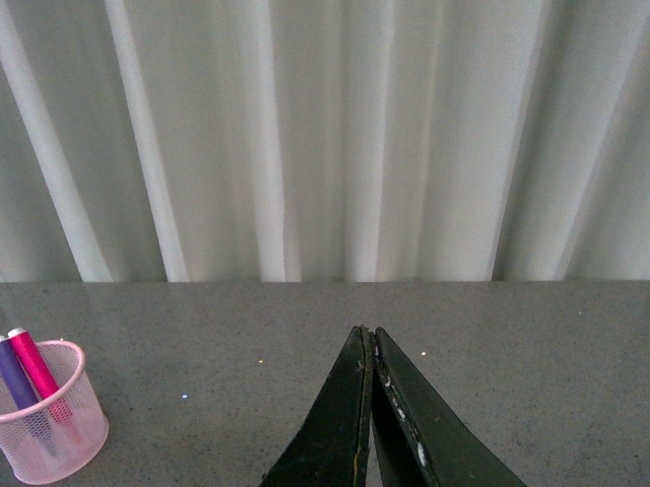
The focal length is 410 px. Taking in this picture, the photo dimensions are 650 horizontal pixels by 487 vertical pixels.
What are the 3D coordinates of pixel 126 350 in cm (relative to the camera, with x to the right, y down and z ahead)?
(-25.3, 13.0, 51.1)

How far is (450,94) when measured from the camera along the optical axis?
0.523m

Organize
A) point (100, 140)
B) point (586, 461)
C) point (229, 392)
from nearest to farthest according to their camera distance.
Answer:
point (586, 461), point (229, 392), point (100, 140)

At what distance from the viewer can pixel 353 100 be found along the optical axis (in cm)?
52.8

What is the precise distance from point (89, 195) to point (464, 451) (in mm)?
643

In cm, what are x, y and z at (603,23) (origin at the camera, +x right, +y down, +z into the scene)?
(31.6, -25.6, 45.6)

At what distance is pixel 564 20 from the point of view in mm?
472

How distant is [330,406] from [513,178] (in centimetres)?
59.6

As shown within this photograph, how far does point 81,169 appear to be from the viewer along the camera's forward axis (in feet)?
1.842

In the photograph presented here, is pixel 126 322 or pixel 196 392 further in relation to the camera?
pixel 126 322

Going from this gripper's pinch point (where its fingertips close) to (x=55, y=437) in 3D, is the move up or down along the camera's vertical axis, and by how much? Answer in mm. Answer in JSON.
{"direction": "down", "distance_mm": 138}

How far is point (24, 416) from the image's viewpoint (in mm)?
308

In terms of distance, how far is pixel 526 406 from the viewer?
0.425m

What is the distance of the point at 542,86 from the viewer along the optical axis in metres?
0.513

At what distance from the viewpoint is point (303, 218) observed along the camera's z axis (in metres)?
0.614

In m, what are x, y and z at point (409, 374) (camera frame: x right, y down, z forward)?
(0.016, 0.025, 0.079)

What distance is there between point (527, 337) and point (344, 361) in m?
0.518

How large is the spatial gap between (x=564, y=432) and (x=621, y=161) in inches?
15.04

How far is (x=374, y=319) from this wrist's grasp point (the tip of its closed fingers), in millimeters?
473

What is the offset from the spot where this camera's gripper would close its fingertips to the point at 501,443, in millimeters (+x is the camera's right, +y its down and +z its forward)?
(162, 167, 288)

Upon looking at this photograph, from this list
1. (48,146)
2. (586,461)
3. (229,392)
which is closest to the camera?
(586,461)

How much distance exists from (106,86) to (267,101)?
0.230 metres

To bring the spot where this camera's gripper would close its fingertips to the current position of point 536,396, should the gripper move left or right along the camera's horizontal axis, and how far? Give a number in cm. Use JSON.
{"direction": "right", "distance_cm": 22.3}

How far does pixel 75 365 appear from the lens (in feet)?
1.229

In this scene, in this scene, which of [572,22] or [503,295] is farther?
[503,295]

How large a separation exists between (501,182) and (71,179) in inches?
23.34
